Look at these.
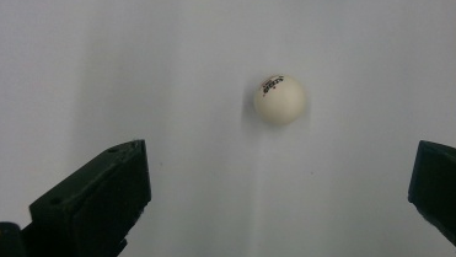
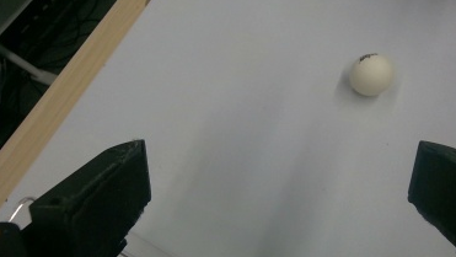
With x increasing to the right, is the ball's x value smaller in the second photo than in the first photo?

no

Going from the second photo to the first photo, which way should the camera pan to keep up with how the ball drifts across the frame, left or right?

left

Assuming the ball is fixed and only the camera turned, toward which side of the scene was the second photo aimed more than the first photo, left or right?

left

